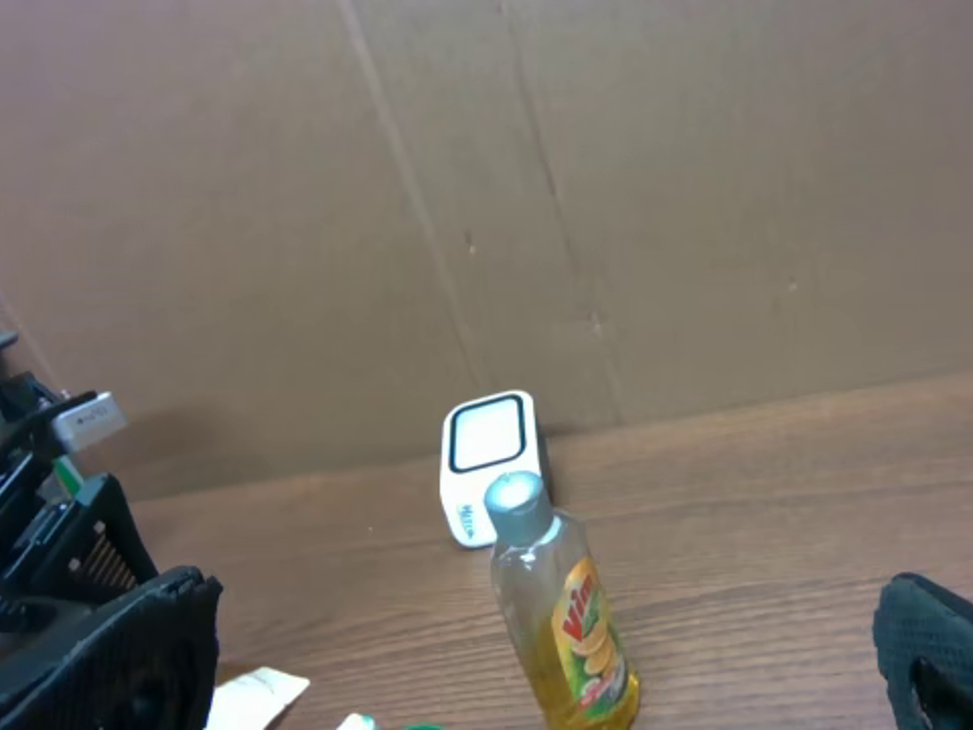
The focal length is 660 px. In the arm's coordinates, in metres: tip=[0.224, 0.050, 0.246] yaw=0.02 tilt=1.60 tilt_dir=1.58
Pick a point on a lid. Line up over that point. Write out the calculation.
Lid: pixel (517, 503)
Where the gripper would land: below the image
Error right in the image: about -0.056 m
Error up in the image: about 0.190 m
Image right, in the arm's axes = (cos(yaw), sin(yaw)) = (cos(0.02), sin(0.02)) = (1.000, 0.020)
Image up, in the arm's axes = (-sin(yaw), cos(yaw)) = (-0.020, 1.000)
Move = error right * image right + error up * image up = -0.056 * (1.000, 0.020) + 0.190 * (-0.020, 1.000) = (-0.060, 0.189) m
Goal = tip + move = (0.224, 0.050) + (-0.060, 0.189) = (0.164, 0.239) m
Length of the move = sqrt((-0.060)^2 + 0.189^2) = 0.198 m
Lined up to begin with (within 0.02 m)? 0.198 >= 0.02, so no
